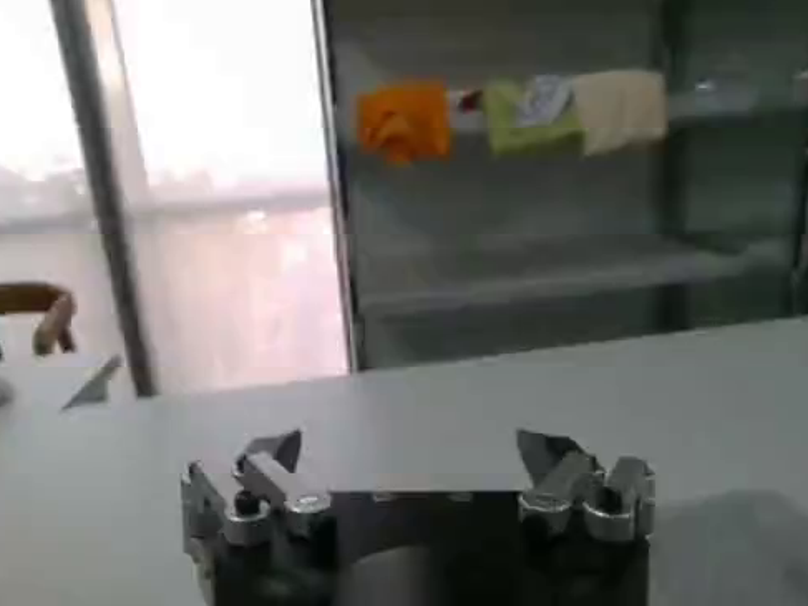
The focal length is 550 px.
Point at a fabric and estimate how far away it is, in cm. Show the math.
Location: (618, 97)
Endpoints: (615, 71), (628, 145)
Span in the image = √((628 − 615)² + (145 − 71)²) = 75 px
Real span ≈ 15.0 cm
Distance from the camera = focal length × real span ÷ span in the image = 550 × 15.0 ÷ 75 = 110.0 cm
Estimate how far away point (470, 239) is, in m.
1.534
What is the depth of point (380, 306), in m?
1.155
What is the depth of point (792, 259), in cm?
115.8
